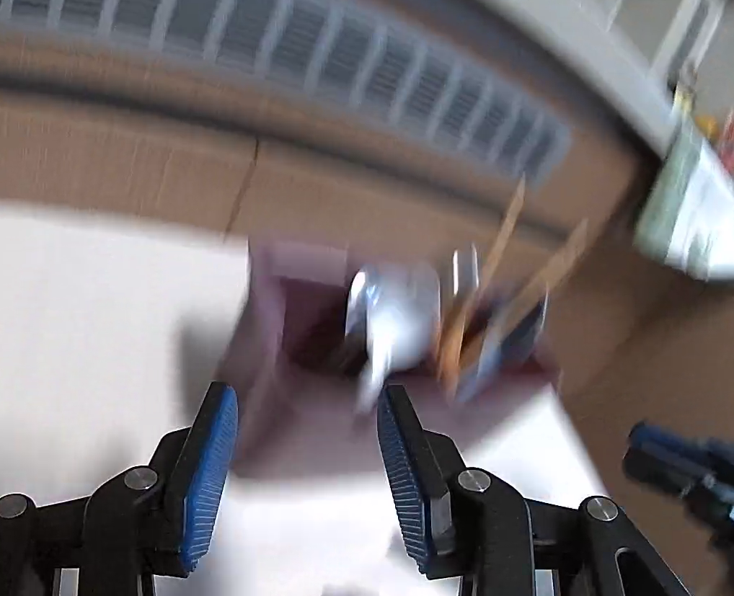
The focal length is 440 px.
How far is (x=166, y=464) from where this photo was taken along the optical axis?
8.1 centimetres

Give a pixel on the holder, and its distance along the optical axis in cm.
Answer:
(275, 296), 19.5 cm

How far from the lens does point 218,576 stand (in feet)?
0.59

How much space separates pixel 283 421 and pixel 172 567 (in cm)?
10.8

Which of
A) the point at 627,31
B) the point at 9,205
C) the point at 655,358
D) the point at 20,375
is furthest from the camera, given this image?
the point at 627,31

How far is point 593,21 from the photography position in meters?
0.29

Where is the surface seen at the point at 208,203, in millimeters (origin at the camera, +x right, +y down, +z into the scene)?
(-126, -75, 332)

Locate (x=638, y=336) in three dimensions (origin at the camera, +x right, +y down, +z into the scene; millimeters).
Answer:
(585, 86, 820)

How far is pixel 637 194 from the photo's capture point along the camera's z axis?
20.28 inches

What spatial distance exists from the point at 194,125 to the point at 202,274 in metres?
0.12

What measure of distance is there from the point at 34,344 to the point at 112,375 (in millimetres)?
54

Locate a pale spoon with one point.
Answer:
(390,310)

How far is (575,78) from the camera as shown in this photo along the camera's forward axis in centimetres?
35.5

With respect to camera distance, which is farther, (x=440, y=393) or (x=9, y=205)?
(x=9, y=205)

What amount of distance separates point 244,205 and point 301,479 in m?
0.22

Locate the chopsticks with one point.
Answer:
(505,238)

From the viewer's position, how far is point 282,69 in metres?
0.27

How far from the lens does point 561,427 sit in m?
0.42

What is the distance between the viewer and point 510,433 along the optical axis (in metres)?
0.37

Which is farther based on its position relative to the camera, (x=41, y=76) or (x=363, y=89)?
(x=363, y=89)
